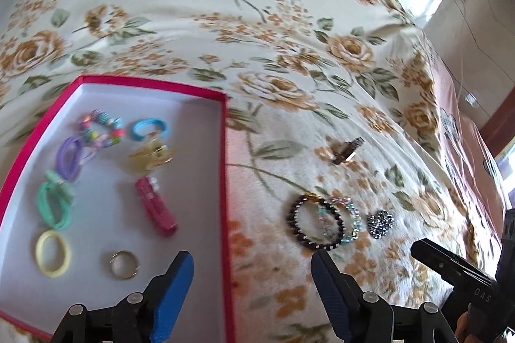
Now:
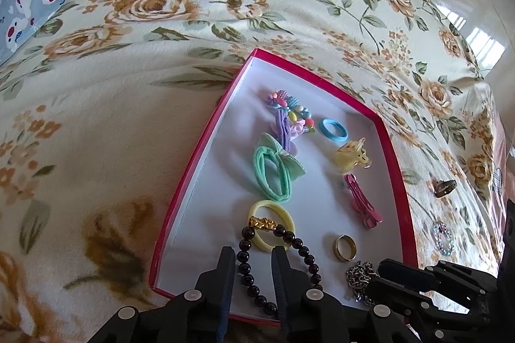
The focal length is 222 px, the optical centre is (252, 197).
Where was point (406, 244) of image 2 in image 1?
[223, 249]
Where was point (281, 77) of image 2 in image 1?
[107, 93]
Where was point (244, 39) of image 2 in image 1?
[101, 58]
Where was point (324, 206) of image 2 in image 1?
[107, 223]
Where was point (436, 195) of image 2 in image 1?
[334, 161]
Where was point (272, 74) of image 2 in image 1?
[99, 92]
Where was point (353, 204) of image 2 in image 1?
[146, 212]
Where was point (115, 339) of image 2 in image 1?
on the gripper
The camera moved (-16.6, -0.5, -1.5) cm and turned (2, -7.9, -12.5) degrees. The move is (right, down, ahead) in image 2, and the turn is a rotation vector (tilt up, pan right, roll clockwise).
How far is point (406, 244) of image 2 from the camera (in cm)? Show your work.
Match in image 1: (223, 249)
Lens distortion: too large to triangulate
Estimated depth: about 18.4 cm
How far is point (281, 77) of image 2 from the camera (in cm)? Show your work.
Match in image 1: (107, 93)
Lens distortion: too large to triangulate
Estimated depth: about 26.8 cm
